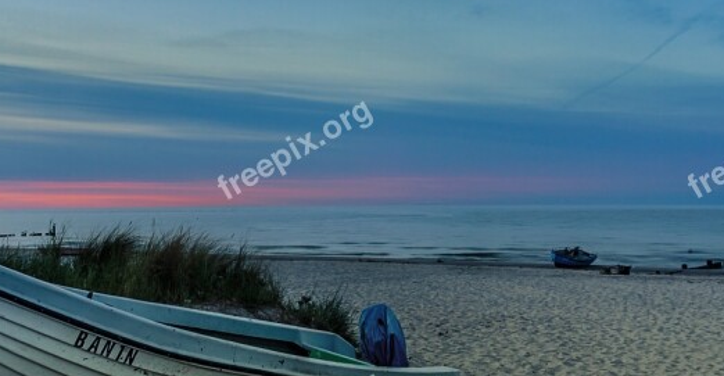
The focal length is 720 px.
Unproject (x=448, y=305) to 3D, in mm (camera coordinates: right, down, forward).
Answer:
(1957, 2680, 16384)

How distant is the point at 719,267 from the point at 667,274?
16.7 feet

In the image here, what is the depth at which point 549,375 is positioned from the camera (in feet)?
31.5

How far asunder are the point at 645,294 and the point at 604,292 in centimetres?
103

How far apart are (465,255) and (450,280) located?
47.3ft

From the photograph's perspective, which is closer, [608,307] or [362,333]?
[362,333]

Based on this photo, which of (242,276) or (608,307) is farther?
(608,307)

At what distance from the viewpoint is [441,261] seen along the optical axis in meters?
32.0

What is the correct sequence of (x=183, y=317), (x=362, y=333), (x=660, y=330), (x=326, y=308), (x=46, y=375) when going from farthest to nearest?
(x=660, y=330) → (x=326, y=308) → (x=362, y=333) → (x=183, y=317) → (x=46, y=375)

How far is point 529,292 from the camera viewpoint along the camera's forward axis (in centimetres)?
1947

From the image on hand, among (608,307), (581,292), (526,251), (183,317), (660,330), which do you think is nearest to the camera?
(183,317)

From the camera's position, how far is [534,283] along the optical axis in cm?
2197

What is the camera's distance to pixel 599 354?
10.9 m

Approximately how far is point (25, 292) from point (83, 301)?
1.11ft

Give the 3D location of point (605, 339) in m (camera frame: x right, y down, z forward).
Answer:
(4.08, 2.55, 12.24)

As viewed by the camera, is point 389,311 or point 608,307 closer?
point 389,311

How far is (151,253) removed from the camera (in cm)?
1102

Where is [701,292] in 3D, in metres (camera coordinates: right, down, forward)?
(9.16, 2.83, 19.84)

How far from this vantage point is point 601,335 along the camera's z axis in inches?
498

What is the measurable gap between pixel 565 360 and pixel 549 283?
1176cm

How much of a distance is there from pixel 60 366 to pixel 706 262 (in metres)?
33.8

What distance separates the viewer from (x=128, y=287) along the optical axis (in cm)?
939

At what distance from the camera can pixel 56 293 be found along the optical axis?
14.1ft
